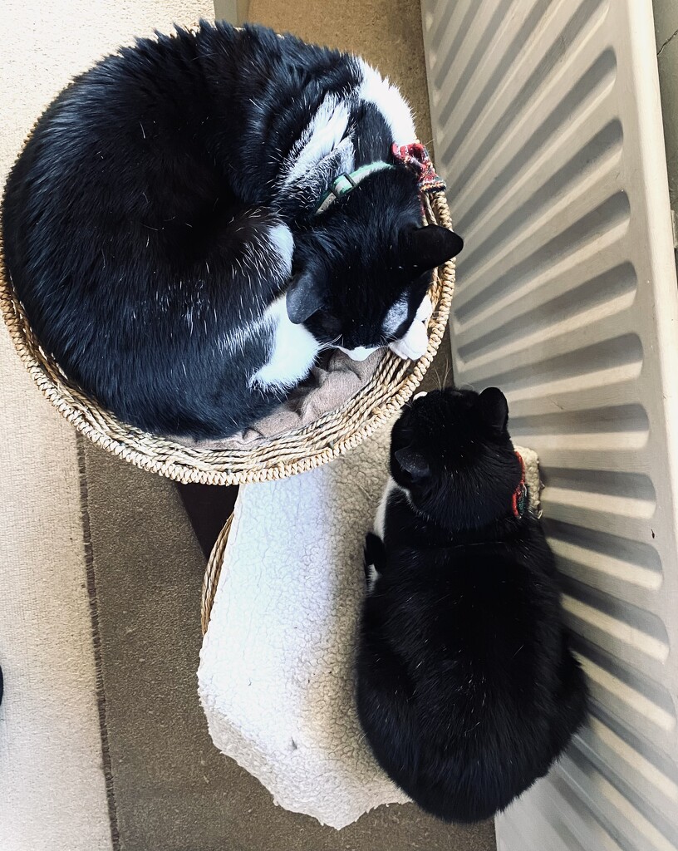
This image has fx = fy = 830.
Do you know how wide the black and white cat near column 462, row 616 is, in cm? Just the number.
18.0
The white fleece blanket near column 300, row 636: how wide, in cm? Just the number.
35.4
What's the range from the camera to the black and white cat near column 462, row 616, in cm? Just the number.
75.3
